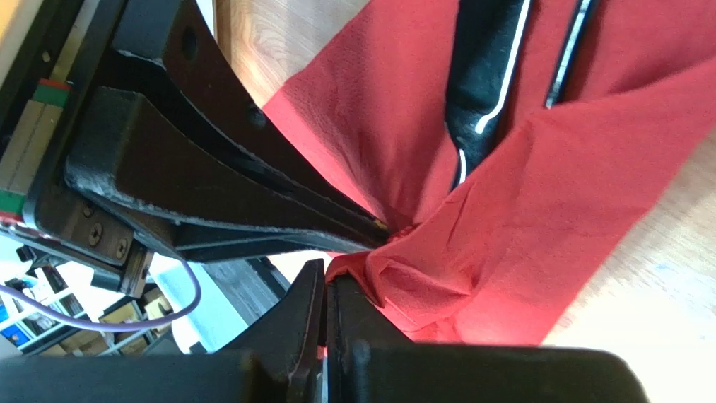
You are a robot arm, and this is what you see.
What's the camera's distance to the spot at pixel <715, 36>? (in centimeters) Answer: 8.7
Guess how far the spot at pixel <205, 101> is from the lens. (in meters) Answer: 0.114
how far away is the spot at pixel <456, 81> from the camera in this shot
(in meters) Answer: 0.131
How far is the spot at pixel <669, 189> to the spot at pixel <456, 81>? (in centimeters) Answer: 5.7
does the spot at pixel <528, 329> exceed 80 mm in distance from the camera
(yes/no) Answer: yes
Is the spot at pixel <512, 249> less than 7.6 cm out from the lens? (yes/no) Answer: no
